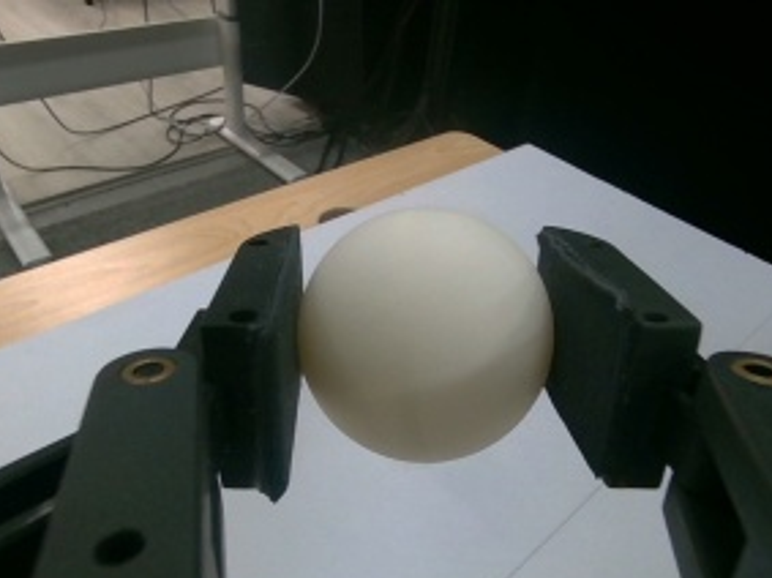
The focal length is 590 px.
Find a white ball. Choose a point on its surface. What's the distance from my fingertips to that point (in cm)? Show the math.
Where the fingertips would meet: pixel (407, 301), depth ≈ 10.8 cm
White ball: pixel (424, 328), depth ≈ 9.5 cm
Forward = object depth − fingertip depth = 9.5 − 10.8 = -1.3 cm
Right of the fingertips ≈ 0.2 cm
Down from the fingertips ≈ 0.5 cm
Distance = √(forward² + right² + down²) = √((-1.3)² + 0.2² + 0.5²) = 1.4 cm
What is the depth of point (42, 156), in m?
1.919
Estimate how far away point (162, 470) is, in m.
0.060
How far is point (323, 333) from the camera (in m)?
0.099
